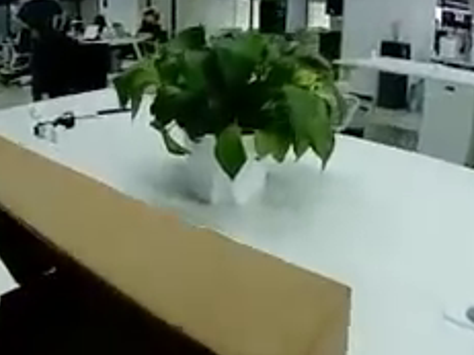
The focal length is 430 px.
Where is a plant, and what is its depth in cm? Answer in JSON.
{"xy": [259, 87], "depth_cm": 62.2}
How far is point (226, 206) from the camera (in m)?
0.731
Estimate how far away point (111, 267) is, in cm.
13.8
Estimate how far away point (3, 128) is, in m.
1.252
